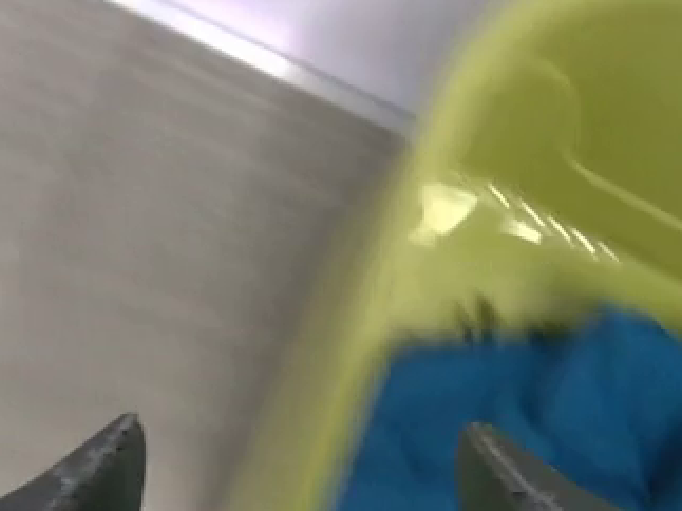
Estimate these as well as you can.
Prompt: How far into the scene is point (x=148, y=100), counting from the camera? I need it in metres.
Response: 0.36 metres.

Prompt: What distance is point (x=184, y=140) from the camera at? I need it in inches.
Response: 14 inches.

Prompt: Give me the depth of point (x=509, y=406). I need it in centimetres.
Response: 33 centimetres.

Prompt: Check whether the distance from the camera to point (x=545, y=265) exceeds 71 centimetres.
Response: No.

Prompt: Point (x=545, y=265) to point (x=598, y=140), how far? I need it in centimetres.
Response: 7 centimetres.

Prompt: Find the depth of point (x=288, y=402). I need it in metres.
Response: 0.35 metres.

